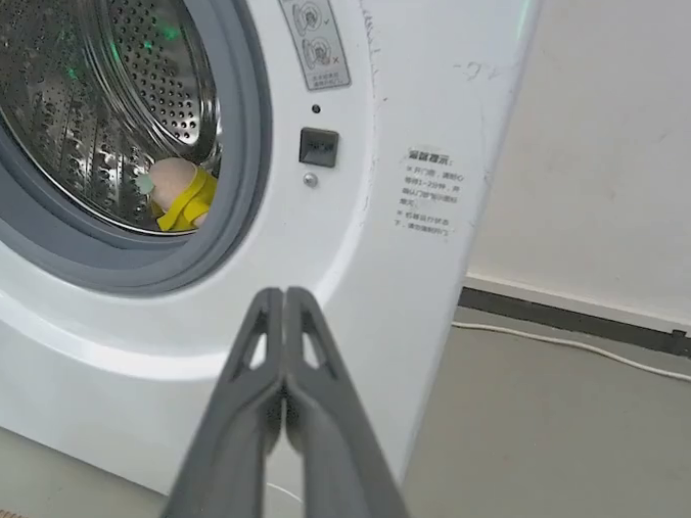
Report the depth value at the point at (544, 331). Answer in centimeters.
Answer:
91.4cm
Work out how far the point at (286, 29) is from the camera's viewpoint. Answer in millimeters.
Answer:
272mm
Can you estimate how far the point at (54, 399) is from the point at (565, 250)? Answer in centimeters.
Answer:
77.2cm
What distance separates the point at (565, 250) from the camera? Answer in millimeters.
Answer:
856mm
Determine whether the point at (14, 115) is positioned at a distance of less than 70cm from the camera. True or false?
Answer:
True
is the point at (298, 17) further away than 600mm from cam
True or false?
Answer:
False
